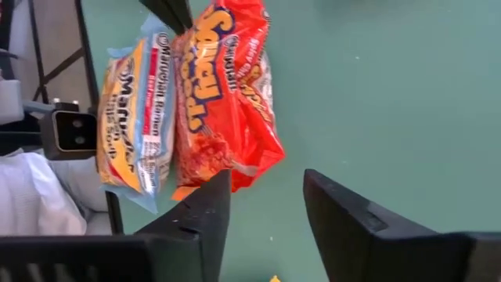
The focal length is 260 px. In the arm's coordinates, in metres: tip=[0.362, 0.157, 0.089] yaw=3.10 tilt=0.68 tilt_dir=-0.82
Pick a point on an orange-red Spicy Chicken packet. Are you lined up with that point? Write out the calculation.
Orange-red Spicy Chicken packet: pixel (227, 138)
Spot straight below the gripper: (324, 177)
Error right in the picture ≈ -0.044 m
Error up in the picture ≈ 0.025 m
Picture right, in the arm's axes = (cos(yaw), sin(yaw)) = (cos(3.10), sin(3.10)) = (-0.999, 0.042)
Picture up, in the arm's axes = (-sin(yaw), cos(yaw)) = (-0.042, -0.999)
Move = error right · picture right + error up · picture up = -0.044 · (-0.999, 0.042) + 0.025 · (-0.042, -0.999) = (0.043, -0.027) m
Goal = tip + move = (0.362, 0.157) + (0.043, -0.027) = (0.405, 0.130) m
Distance to move = √(0.043² + (-0.027)²) = 0.051 m
Lined up (within 0.02 m)? 0.051 ≥ 0.02, so no
